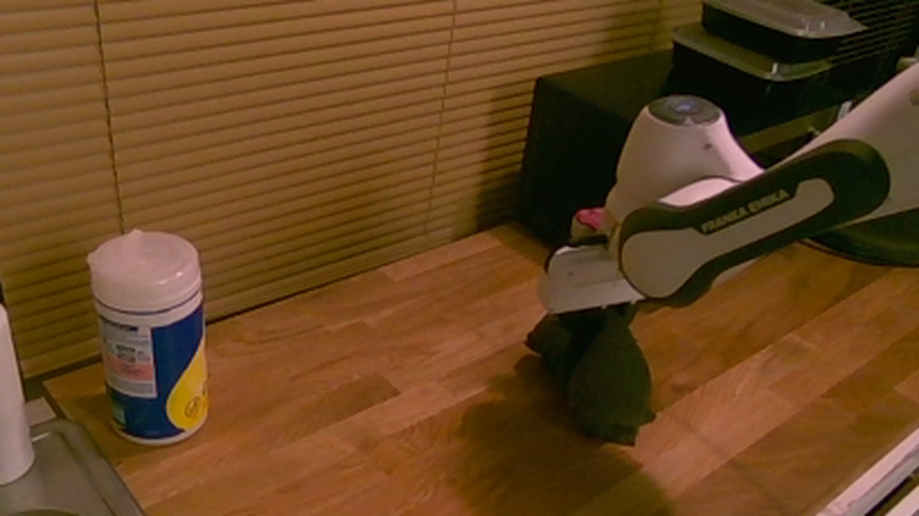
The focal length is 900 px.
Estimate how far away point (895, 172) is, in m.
0.647
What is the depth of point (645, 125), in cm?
86.2
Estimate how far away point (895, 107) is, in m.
0.645
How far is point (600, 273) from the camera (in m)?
0.976
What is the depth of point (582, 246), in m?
0.957
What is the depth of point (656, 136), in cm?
85.1
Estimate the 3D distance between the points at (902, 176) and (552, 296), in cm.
39.8
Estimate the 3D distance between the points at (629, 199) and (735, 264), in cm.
18.2
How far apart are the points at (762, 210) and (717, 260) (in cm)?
6.2
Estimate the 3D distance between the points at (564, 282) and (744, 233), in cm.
26.3
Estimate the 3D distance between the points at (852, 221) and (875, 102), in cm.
8.8
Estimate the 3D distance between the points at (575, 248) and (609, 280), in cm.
6.8
